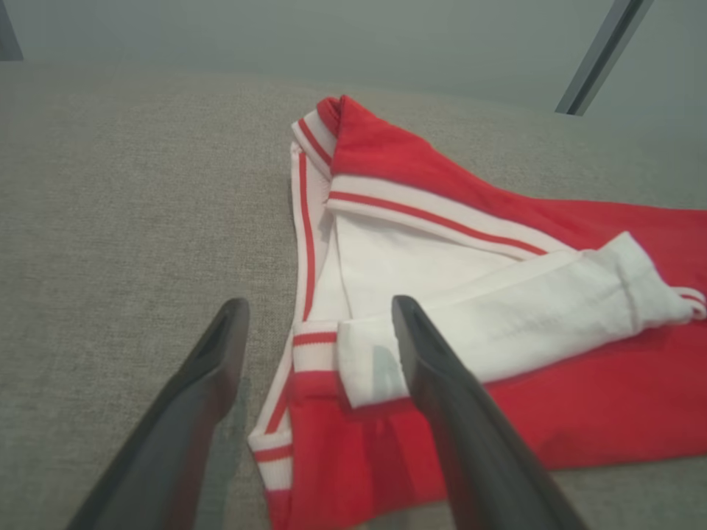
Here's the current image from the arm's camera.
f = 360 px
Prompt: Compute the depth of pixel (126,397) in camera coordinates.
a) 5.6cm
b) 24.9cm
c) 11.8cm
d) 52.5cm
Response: c

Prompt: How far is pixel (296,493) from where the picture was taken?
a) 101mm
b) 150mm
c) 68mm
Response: a

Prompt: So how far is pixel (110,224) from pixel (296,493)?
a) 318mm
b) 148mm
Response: b

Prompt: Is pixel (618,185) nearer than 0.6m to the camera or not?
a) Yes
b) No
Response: a

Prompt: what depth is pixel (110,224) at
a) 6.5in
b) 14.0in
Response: a

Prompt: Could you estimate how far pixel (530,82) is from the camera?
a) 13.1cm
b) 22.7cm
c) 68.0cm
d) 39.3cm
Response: c

